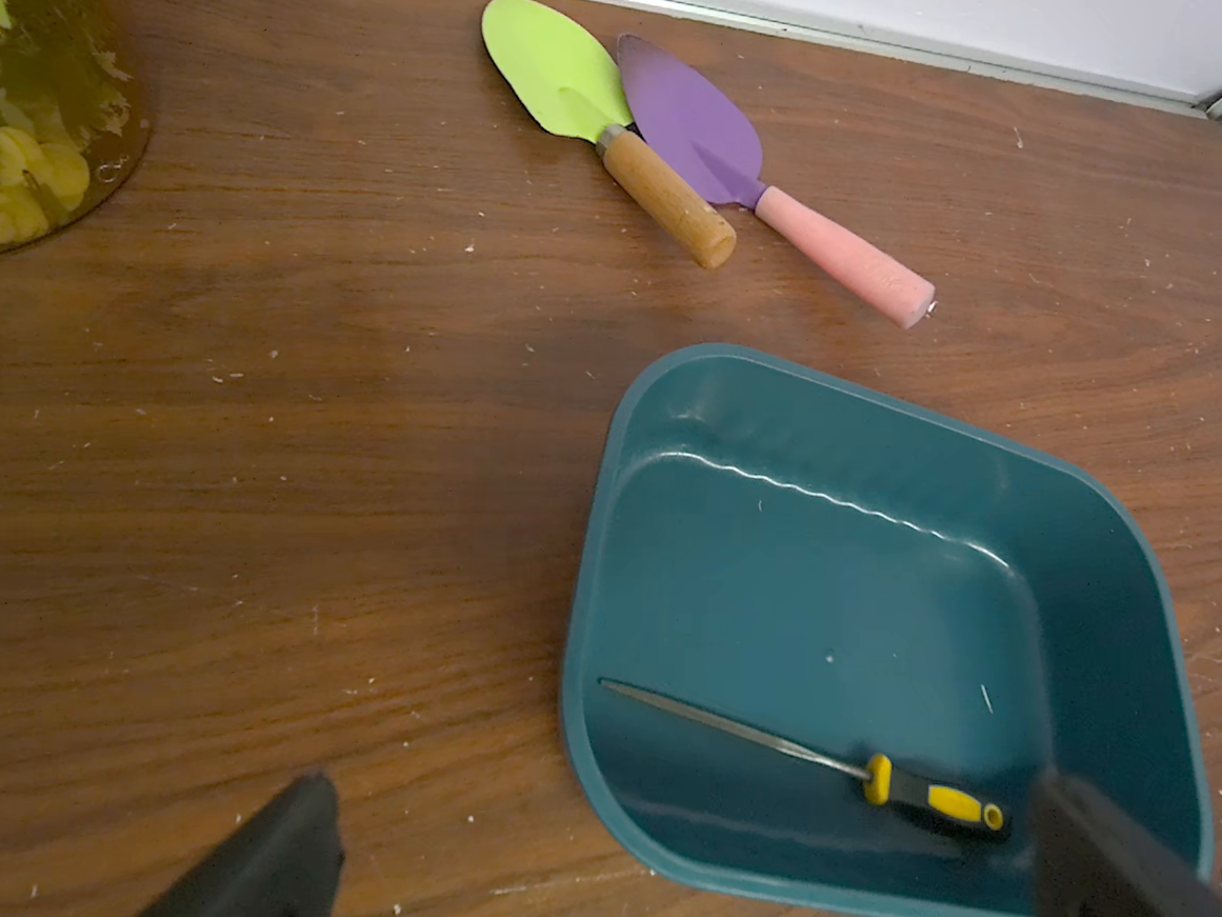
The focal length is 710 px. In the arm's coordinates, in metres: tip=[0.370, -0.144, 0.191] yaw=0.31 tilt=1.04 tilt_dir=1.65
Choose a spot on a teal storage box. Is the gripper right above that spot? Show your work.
Teal storage box: at (854, 575)
Going straight down, the gripper lands at: (486, 815)
Error right in the image ≈ 0.149 m
Error up in the image ≈ 0.088 m
Image right, in the arm's axes = (cos(yaw), sin(yaw)) = (cos(0.31), sin(0.31)) = (0.952, 0.305)
Image up, in the arm's axes = (-sin(yaw), cos(yaw)) = (-0.305, 0.952)
Move = error right × image right + error up × image up = 0.149 × (0.952, 0.305) + 0.088 × (-0.305, 0.952) = (0.115, 0.129) m
Target = tip + move = (0.370, -0.144) + (0.115, 0.129) = (0.485, -0.015) m
Length of the move = √(0.115² + 0.129²) = 0.173 m
Lined up (within 0.02 m)? 0.173 ≥ 0.02, so no
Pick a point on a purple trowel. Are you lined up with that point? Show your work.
Purple trowel: at (699, 132)
Going straight down, the gripper lands at: (486, 815)
Error right in the image ≈ 0.075 m
Error up in the image ≈ 0.312 m
Image right, in the arm's axes = (cos(yaw), sin(yaw)) = (cos(0.31), sin(0.31)) = (0.952, 0.305)
Image up, in the arm's axes = (-sin(yaw), cos(yaw)) = (-0.305, 0.952)
Move = error right × image right + error up × image up = 0.075 × (0.952, 0.305) + 0.312 × (-0.305, 0.952) = (-0.024, 0.320) m
Target = tip + move = (0.370, -0.144) + (-0.024, 0.320) = (0.346, 0.176) m
Length of the move = √((-0.024)² + 0.320²) = 0.321 m
Lined up (within 0.02 m)? 0.321 ≥ 0.02, so no
